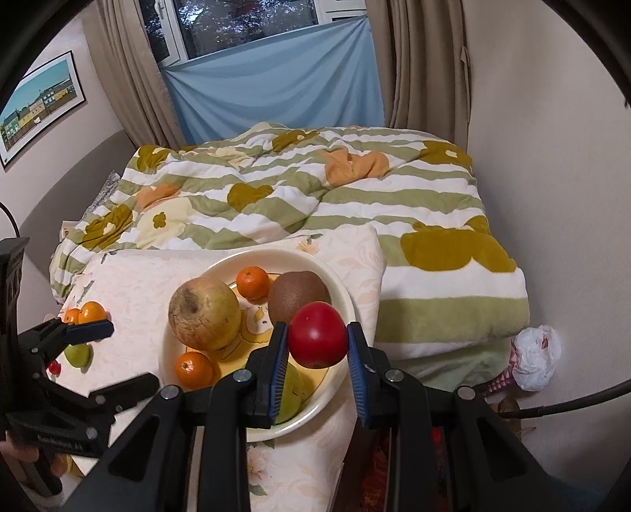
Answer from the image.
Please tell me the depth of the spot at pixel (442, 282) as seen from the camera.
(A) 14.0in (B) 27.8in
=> A
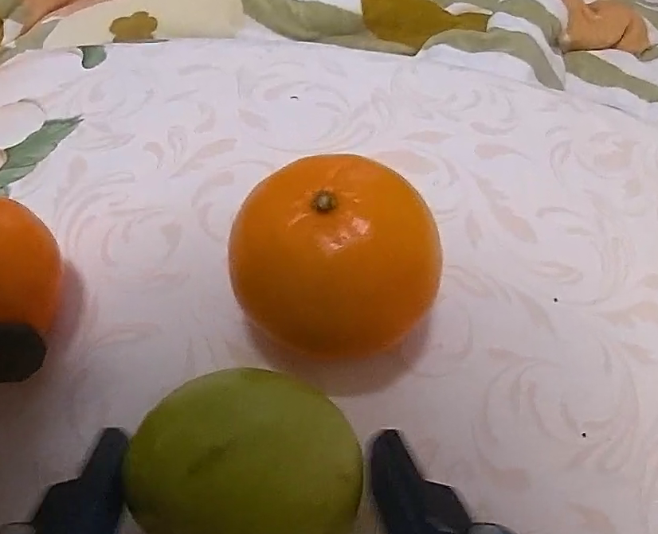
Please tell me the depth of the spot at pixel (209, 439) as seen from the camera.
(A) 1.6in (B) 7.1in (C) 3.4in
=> C
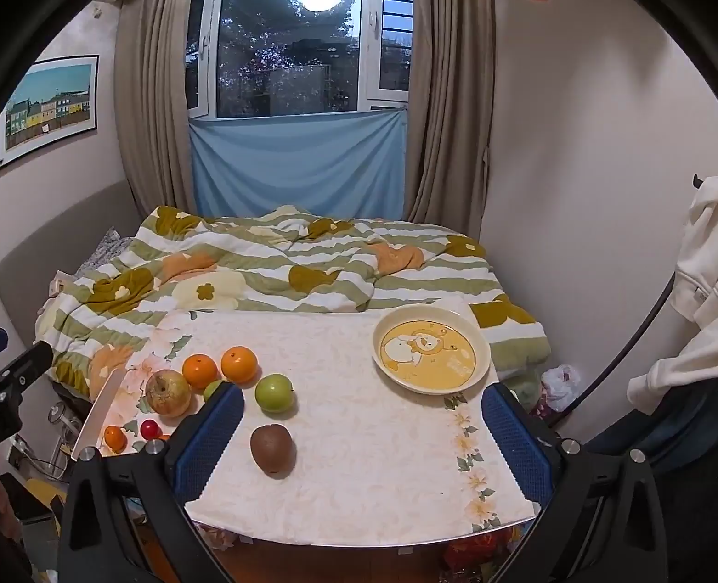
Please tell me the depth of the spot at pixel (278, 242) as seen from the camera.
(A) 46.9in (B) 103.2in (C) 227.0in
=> A
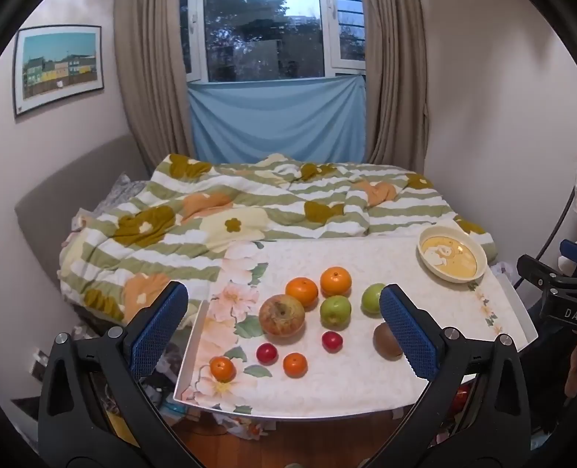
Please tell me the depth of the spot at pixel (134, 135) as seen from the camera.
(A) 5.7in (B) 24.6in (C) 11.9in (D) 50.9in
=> D
